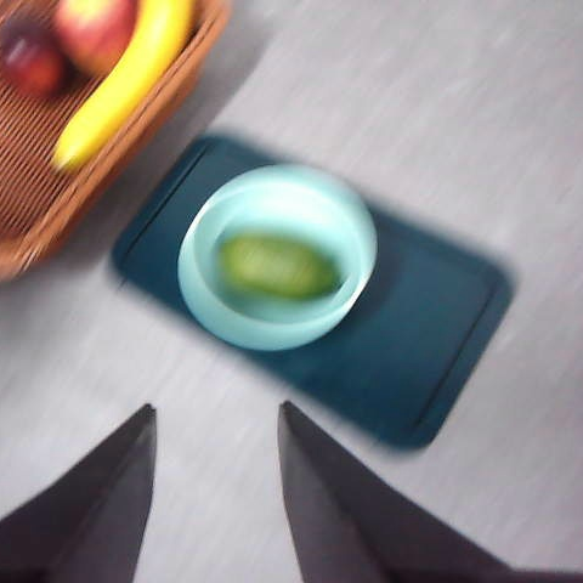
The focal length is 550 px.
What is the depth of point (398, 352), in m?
0.375
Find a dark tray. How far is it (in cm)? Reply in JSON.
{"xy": [392, 369], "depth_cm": 37.2}
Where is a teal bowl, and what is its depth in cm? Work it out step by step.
Location: (300, 203)
Opposite edges: (203, 208), (351, 307)
Size in pixels = sqrt((351 - 203)^2 + (307 - 208)^2) = 178 px
Real size: about 11.9 cm
Distance from the camera = focal length * real size / size in pixels = 550 * 11.9 / 178 = 36.8 cm
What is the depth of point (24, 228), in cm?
44.4
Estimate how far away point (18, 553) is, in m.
0.069
